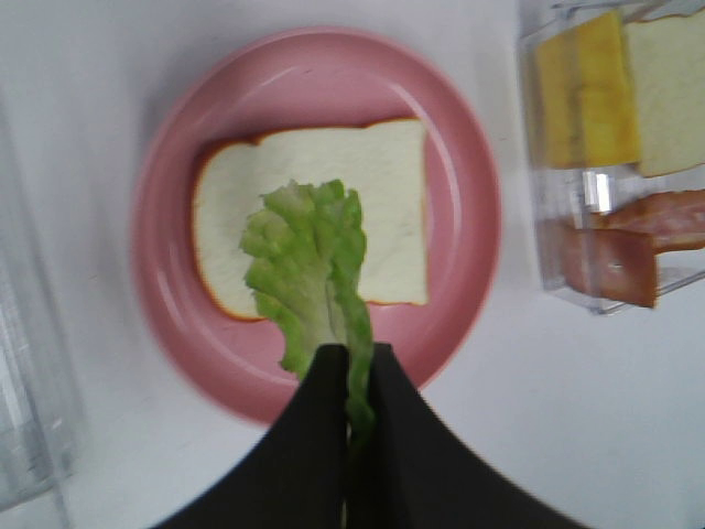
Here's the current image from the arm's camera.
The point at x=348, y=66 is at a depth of 30 cm.
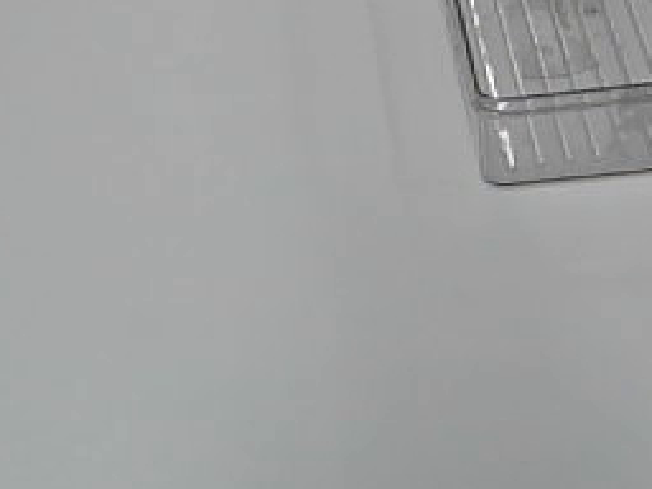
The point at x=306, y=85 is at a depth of 51 cm.
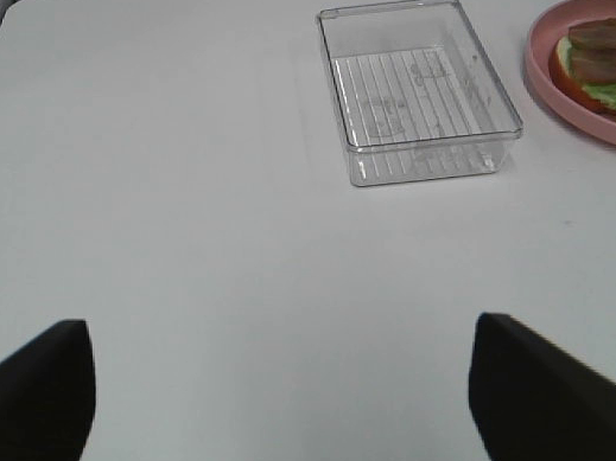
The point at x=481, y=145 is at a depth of 46 cm.
